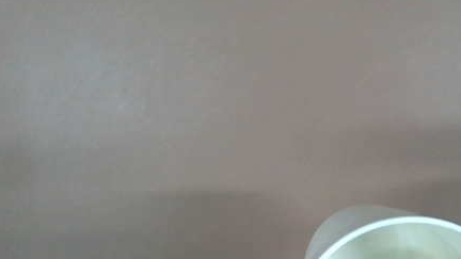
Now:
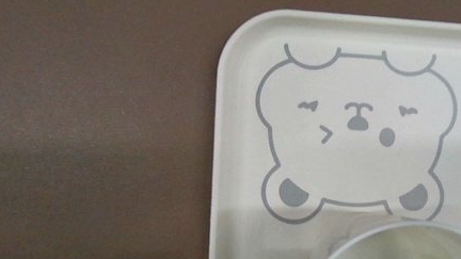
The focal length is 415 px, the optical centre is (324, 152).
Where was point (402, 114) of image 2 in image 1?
out of view
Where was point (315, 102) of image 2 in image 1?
out of view
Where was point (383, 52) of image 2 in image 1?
out of view
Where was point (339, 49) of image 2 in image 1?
out of view
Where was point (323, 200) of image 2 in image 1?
out of view
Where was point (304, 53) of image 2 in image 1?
out of view
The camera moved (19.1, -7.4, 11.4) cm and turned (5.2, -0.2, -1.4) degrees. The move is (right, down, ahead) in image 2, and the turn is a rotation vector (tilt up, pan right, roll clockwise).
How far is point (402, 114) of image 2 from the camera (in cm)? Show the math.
In image 1: out of view, so can't triangulate
Depth ≈ 21.4 cm
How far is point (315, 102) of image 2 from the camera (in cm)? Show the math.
In image 1: out of view, so can't triangulate
Depth ≈ 21.0 cm
